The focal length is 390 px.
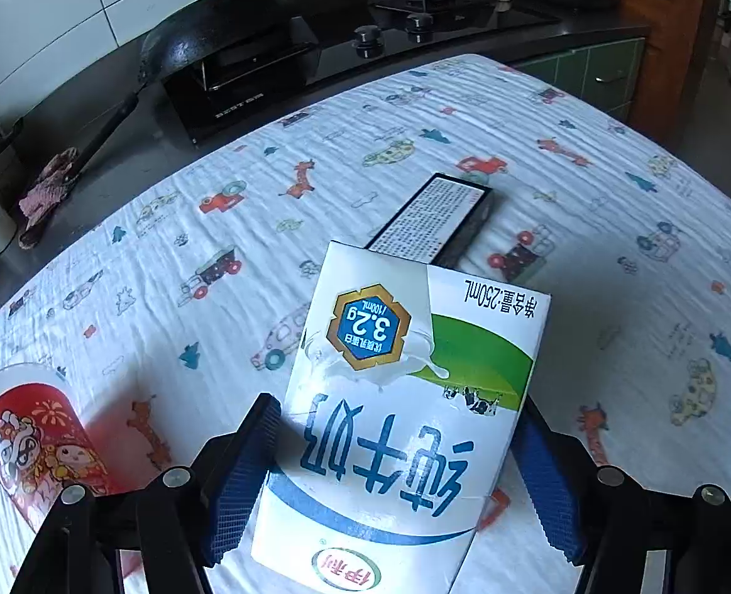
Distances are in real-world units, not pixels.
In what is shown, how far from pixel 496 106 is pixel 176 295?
13.29 inches

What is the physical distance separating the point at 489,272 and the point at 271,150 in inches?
9.36

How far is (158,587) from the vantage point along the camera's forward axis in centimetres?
4.2

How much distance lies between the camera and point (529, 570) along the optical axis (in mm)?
129

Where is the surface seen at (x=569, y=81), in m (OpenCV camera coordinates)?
(0.413, -0.450, 0.630)

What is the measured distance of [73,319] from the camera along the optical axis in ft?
0.874

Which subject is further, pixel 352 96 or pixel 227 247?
pixel 352 96

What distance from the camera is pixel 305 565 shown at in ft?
0.303

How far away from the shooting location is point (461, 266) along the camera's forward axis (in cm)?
23.0

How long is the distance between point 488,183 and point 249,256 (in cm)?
18.2

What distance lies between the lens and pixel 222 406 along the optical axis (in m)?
0.202

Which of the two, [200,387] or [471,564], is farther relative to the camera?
[200,387]

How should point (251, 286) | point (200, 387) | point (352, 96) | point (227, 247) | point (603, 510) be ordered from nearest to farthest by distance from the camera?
point (603, 510) < point (200, 387) < point (251, 286) < point (227, 247) < point (352, 96)

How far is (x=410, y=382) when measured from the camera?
0.097 m

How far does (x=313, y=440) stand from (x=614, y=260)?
0.220 m

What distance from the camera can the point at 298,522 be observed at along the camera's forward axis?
9.6cm

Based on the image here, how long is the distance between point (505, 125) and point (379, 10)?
61.8cm

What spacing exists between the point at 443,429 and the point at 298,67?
0.577 meters

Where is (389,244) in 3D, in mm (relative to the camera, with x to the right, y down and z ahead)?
(14, -30, 225)

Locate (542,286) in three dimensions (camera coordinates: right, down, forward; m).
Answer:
(0.105, -0.006, 0.213)

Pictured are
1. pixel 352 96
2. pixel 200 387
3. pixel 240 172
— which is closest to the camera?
pixel 200 387

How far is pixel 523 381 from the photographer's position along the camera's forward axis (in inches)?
3.54

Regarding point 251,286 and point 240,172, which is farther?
point 240,172
